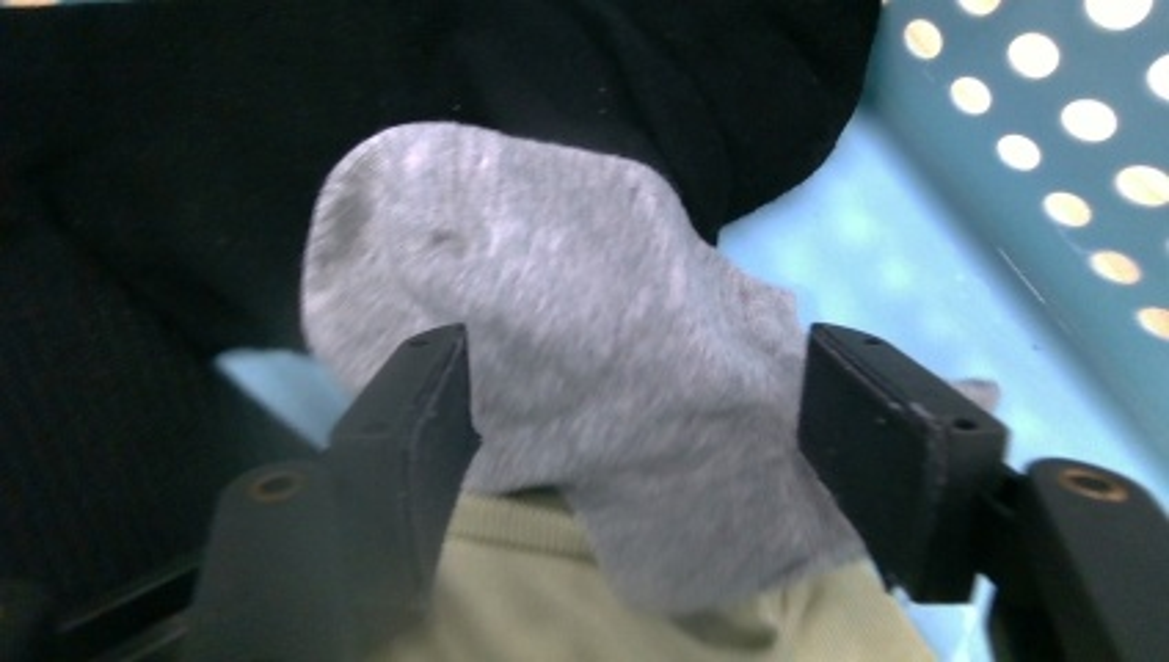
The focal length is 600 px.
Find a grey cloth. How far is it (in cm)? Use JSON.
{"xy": [516, 238], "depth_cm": 11.4}
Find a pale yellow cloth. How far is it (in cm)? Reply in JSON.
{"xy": [530, 605], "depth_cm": 12.8}
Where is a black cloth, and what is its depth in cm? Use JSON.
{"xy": [188, 108], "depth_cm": 12.8}
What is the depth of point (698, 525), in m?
0.11
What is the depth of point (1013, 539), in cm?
6.3
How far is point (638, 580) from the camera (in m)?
0.10
